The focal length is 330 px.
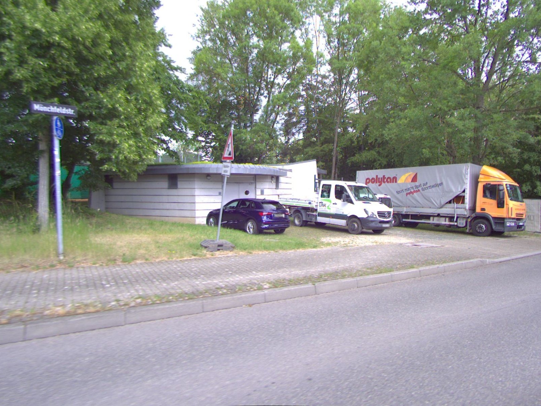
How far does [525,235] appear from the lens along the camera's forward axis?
16.3 m

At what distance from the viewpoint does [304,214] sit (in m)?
17.1

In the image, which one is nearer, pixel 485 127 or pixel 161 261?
pixel 161 261

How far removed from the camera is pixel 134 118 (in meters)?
8.47

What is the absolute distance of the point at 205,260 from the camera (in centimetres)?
696

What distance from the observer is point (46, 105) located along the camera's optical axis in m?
6.39

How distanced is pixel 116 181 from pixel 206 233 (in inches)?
477

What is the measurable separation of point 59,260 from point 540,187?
104 ft

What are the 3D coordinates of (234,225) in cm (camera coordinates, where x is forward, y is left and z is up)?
(1428, 156, -92)

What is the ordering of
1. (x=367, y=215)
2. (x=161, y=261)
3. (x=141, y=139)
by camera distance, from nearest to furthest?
(x=161, y=261) < (x=141, y=139) < (x=367, y=215)

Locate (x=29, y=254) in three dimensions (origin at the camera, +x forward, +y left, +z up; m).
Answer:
(6.36, 4.59, -0.95)

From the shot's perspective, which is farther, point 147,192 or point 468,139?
point 468,139

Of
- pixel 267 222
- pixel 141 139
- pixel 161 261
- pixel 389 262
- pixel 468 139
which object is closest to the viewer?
pixel 161 261

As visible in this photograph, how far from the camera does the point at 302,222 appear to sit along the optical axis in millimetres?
17515

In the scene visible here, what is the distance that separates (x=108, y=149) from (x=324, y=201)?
33.6 ft

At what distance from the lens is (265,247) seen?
8.75m

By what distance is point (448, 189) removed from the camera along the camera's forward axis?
17487mm

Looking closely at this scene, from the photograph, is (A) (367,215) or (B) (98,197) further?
(B) (98,197)

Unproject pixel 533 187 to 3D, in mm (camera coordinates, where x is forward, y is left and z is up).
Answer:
(24899, -19678, 1091)

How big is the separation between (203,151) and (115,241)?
31413mm

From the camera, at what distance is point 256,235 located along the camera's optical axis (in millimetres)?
11331

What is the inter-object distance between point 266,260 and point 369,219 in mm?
8193

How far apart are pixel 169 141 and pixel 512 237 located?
16720 millimetres
